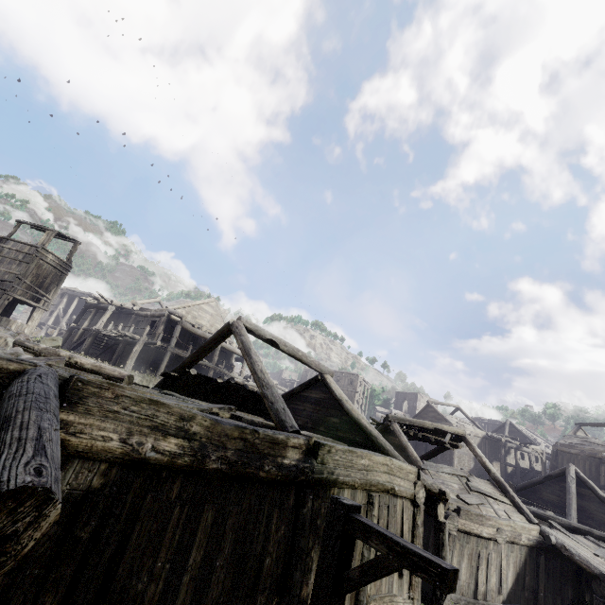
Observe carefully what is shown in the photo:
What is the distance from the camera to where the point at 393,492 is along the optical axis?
7879 mm

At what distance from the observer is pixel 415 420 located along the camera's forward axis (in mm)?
17500

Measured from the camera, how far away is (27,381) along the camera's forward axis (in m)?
2.89

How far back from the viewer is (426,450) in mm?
40781

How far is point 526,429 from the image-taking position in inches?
2414

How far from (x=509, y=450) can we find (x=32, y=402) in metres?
50.8

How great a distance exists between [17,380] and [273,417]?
4928mm

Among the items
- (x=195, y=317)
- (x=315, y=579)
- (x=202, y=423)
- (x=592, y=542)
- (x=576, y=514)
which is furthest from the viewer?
(x=195, y=317)

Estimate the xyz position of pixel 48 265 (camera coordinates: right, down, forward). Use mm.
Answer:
(-20006, -2943, 23844)

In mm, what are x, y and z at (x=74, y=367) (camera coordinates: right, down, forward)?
(-7270, 2062, 9633)

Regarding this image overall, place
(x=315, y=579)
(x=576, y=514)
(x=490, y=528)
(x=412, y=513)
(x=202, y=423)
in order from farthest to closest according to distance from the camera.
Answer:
(x=576, y=514) > (x=490, y=528) > (x=412, y=513) > (x=202, y=423) > (x=315, y=579)

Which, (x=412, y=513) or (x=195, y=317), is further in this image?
(x=195, y=317)

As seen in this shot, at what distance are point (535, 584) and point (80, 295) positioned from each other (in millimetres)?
51746

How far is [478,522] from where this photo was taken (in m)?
12.4

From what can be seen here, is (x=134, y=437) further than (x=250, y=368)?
No

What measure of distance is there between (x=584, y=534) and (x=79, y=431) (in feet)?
72.4

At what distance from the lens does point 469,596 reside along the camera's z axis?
1158cm

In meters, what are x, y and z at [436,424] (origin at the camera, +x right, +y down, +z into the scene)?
(7.84, 7.17, 17.72)

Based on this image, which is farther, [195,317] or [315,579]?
[195,317]

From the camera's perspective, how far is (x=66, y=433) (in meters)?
3.43

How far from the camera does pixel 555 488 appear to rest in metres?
20.8

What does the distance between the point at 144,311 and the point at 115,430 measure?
26164 mm

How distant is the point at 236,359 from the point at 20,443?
3315 cm
